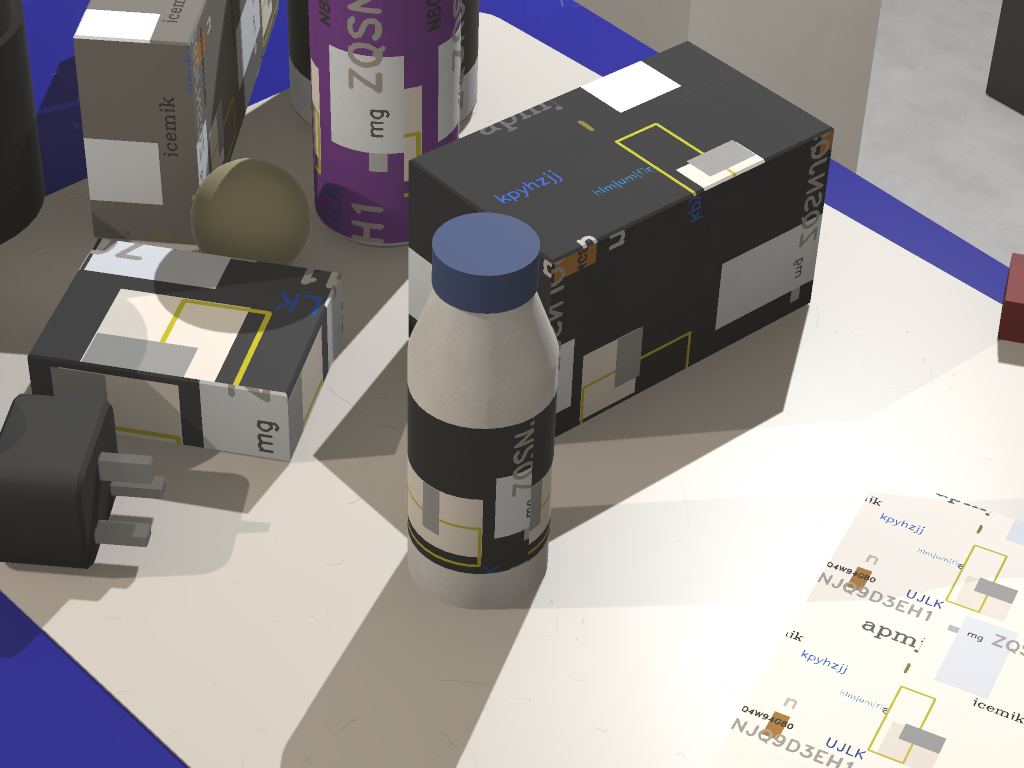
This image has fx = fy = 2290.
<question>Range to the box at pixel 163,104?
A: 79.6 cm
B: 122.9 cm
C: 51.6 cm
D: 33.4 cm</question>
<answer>A</answer>
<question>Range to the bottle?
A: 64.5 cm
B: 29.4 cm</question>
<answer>A</answer>
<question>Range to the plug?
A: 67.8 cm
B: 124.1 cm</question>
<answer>A</answer>
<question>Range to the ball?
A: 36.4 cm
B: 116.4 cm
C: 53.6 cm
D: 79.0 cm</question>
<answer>D</answer>
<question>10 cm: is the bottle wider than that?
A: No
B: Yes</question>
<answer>A</answer>
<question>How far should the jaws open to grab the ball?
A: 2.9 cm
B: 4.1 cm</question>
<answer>B</answer>
